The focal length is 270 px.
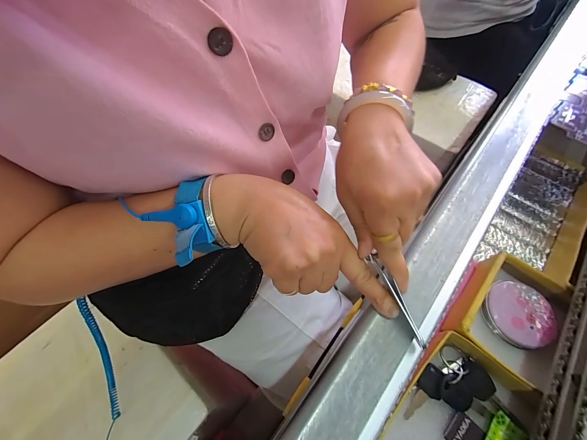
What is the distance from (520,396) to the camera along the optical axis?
0.246 m

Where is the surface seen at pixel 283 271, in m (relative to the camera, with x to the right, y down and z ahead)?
(-0.007, 0.034, 0.173)

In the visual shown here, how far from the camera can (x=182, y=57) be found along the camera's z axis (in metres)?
0.158

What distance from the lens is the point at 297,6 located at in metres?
0.178

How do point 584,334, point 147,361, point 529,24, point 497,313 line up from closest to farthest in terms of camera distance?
point 584,334 < point 497,313 < point 147,361 < point 529,24

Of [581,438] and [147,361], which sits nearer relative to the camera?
[581,438]

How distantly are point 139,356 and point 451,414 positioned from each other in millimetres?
394

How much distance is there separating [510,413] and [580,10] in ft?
2.372

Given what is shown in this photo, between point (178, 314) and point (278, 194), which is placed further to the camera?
point (178, 314)

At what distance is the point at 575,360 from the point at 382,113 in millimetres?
261

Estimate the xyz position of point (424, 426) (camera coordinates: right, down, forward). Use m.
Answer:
(0.119, 0.187, 0.241)

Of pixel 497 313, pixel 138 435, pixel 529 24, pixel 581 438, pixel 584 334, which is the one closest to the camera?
pixel 581 438

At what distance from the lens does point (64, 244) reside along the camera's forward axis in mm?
195

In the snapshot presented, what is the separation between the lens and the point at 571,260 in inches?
13.09

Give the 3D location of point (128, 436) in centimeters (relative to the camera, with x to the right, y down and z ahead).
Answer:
(-20.6, 27.1, 33.2)

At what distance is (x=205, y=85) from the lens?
172mm

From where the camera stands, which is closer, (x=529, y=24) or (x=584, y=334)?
(x=584, y=334)

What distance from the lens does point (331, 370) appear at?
19.3cm

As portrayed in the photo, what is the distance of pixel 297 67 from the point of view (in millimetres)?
196

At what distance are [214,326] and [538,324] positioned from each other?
350 millimetres

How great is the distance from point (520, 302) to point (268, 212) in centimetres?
29.6

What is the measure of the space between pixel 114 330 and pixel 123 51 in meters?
0.399

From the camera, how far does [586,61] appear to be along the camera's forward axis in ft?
1.370
